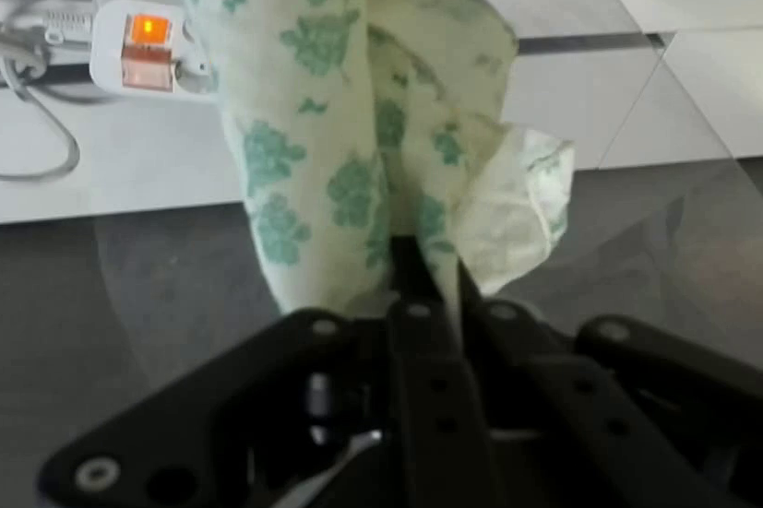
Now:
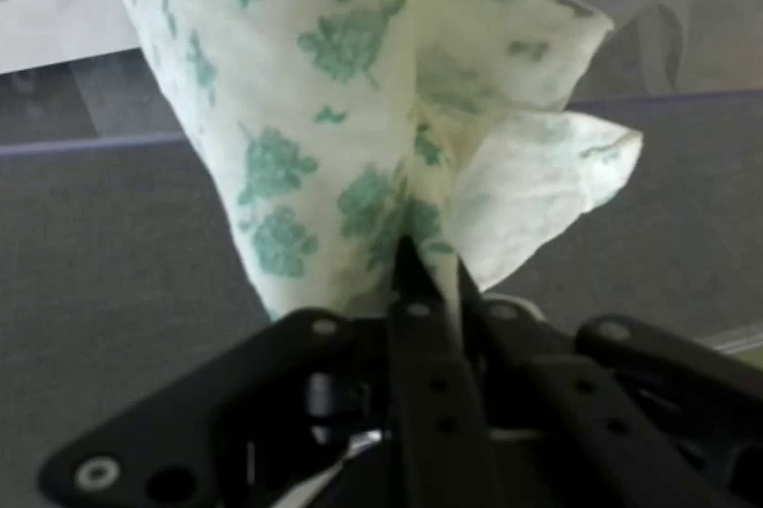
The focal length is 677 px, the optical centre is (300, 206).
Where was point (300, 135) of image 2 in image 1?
moved
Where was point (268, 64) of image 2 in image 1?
moved
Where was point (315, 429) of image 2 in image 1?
on the gripper
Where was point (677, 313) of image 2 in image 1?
out of view
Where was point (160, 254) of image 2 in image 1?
hidden
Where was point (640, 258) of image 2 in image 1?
hidden
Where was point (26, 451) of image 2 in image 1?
out of view
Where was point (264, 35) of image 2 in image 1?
moved
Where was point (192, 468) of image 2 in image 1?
on the gripper
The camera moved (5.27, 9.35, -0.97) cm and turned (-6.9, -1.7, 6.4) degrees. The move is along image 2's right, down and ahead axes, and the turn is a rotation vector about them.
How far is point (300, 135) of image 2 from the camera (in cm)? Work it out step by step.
Same point in image 1: it moved, so can't triangulate
Estimated depth ~ 14.3 cm
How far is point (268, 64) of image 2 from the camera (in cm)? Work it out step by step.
Same point in image 1: it moved, so can't triangulate
Estimated depth ~ 13.9 cm
